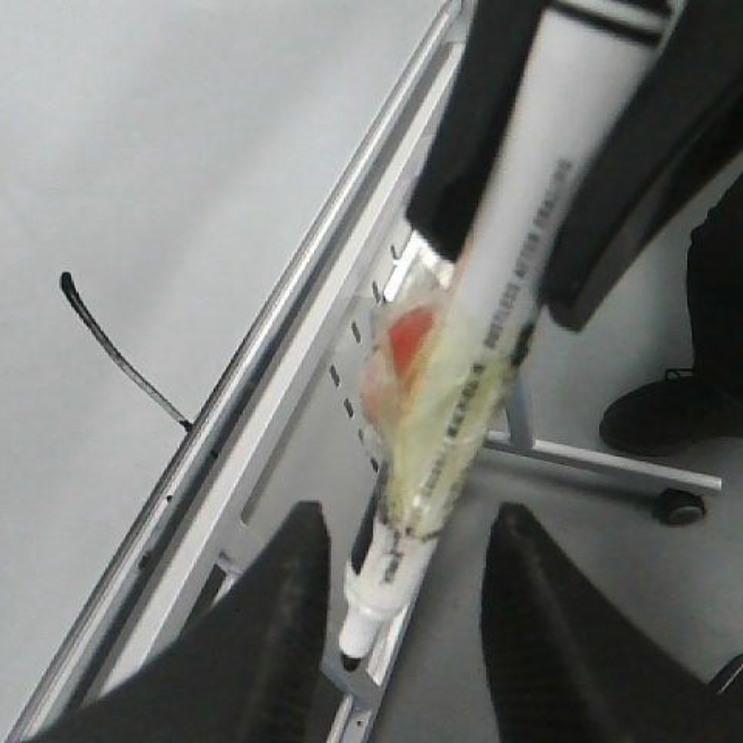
[INFO] lateral and vertical TCP move to the white marker at 595,47: right by 0.9 inches / up by 2.9 inches
